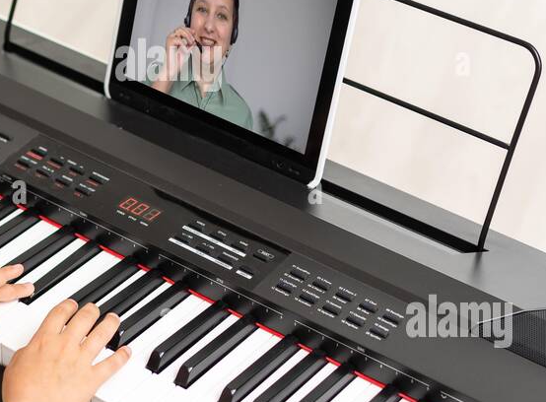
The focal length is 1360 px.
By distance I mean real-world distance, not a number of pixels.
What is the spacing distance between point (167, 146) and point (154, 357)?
32cm

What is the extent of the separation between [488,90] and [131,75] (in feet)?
5.46

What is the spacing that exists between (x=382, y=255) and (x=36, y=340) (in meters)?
0.41

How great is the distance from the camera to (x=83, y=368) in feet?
4.91

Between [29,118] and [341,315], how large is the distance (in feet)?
1.68

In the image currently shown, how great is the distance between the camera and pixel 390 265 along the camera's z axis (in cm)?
159

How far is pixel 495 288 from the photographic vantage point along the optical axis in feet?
5.15

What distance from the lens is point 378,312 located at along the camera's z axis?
154cm

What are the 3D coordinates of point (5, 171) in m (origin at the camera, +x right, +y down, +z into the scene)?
(-0.34, -0.04, 1.71)

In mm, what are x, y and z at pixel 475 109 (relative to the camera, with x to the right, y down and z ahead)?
(472, -214, 3224)

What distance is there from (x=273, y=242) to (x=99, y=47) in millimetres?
1795

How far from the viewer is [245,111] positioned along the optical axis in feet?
5.62

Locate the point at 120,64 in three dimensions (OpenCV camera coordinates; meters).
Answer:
(-0.20, -0.18, 1.77)

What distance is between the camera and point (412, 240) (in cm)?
164

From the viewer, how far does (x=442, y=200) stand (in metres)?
2.99

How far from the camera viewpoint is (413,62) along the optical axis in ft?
11.0

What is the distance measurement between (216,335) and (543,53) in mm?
2034

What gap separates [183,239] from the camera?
163 centimetres
